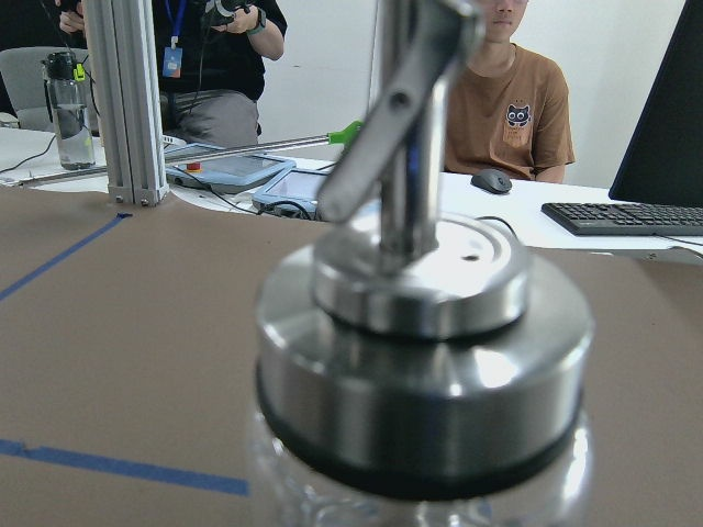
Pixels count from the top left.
Please report how much more distance separates the camera from the point at (10, 427) than from the point at (350, 482). Give it in cm.
Answer:
13.6
I'm trying to tell which is farther from the camera, the point at (670, 177) or the point at (207, 382).
Answer:
point at (670, 177)
Can you estimate how far the point at (493, 110) is from the point at (670, 177) (cm)?
Answer:
82.2
i need the depth for the point at (379, 277)
Give it in cm.
Answer:
16.7
Taking depth into account, what's the distance between the point at (207, 382) and the point at (10, 427) (cm)?
Answer:
11.7
Camera-to-point at (493, 110) range (cm)?
Answer:
143.5
Based on this photo, what's the distance between the point at (60, 62) and the point at (350, 482) (cm)?
Answer:
113.4
